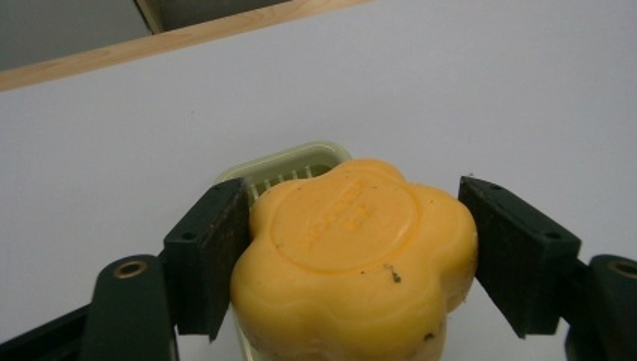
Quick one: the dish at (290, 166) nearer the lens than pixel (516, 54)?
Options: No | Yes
Yes

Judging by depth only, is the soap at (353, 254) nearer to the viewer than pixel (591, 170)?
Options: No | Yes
Yes

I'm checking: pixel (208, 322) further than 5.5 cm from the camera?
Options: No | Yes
Yes

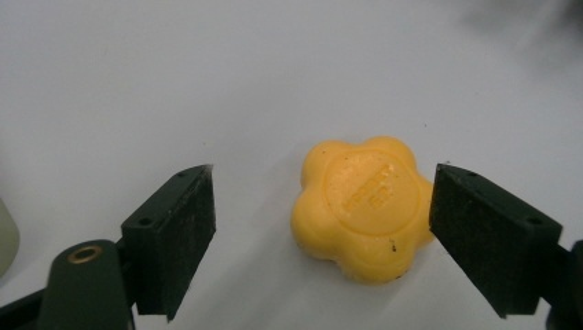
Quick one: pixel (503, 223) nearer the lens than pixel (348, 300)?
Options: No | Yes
Yes

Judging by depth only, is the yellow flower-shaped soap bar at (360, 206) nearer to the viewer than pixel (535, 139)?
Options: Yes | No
Yes

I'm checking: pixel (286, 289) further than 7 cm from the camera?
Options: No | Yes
Yes

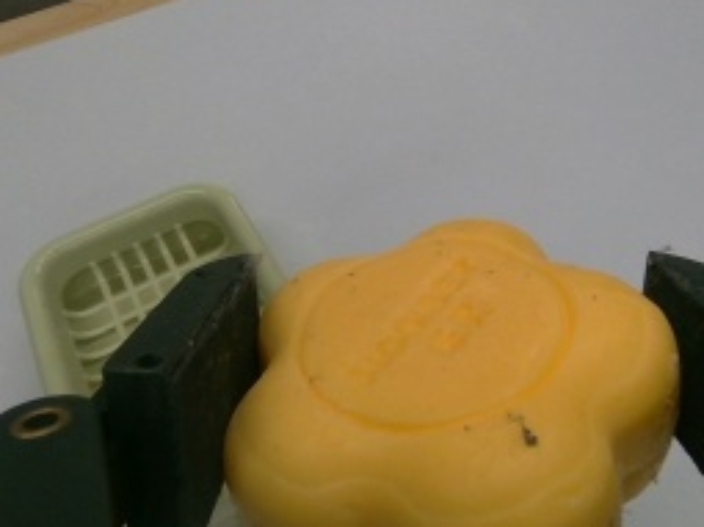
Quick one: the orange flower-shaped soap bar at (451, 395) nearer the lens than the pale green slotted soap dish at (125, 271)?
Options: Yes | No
Yes

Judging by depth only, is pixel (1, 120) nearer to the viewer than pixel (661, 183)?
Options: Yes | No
No

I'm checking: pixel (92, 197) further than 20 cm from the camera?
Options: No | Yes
Yes

